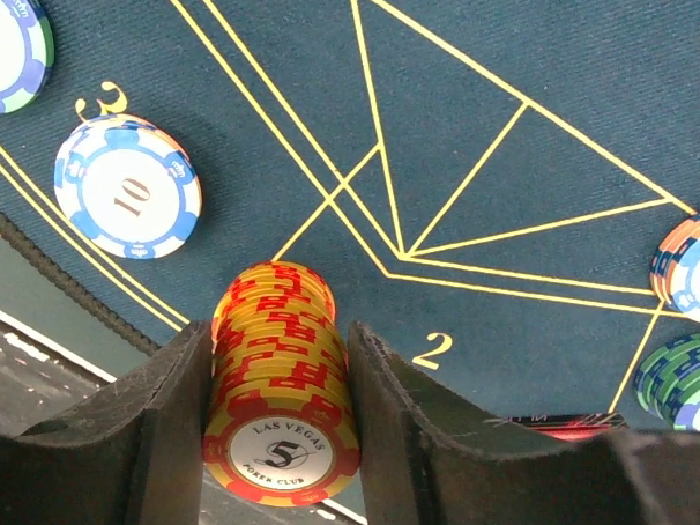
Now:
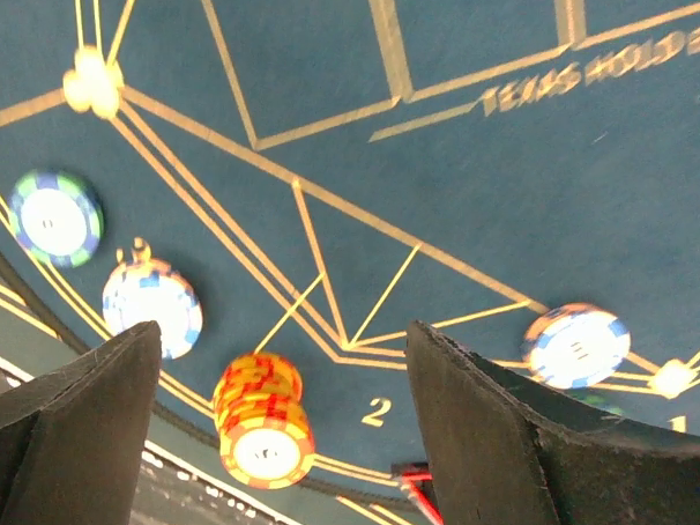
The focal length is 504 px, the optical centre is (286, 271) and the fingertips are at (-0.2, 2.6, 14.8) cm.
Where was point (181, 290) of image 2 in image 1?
[173, 160]
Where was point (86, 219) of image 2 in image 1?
[24, 33]
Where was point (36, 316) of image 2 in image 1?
out of view
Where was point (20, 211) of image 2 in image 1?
out of view
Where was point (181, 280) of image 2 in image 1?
[172, 143]
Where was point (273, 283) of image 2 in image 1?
[307, 156]
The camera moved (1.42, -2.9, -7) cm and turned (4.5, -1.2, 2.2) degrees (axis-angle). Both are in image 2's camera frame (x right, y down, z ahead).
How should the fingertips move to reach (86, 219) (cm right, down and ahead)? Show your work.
In image 1: (24, 33)
Lens distortion: small
Without the rotation = (24, 33) rotated by (-4.5, 1.2, -2.2) degrees = (38, 91)
Disparity in y = 91 - 219 = -128 px
Pixels from centre = 91 - 271 = -180 px
Depth = (focal length * move down - pixels from centre * move ahead) / disparity = (504 * (-2.9) - (-180) * (-7)) / (-128) = (-1461.6 - 1260) / (-128) = -2721.6 / (-128) = 21.3 cm
Right of the camera = (x - centre x) * depth / focal length = (86 - 286) * 21.3 / 504 = -8.5 cm
Down from the camera = (y - centre y) * depth / focal length = (219 - 271) * 21.3 / 504 = -2.2 cm
Offset = (right, down, depth) - fingertips = (-8.5, -2.2, 21.3) - (-0.2, 2.6, 14.8) = (-8.3, -4.8, 6.5) cm
Between the fingers? no
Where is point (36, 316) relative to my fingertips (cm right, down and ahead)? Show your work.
In image 1: out of view, so can't triangulate
Depth ~ 24.9 cm
Right of the camera ~ -12.5 cm
Down from the camera ~ 2.2 cm
Offset = (right, down, depth) - fingertips = (-12.5, 2.2, 24.9) - (-0.2, 2.6, 14.8) = (-12.3, -0.4, 10.1) cm
Between the fingers? no
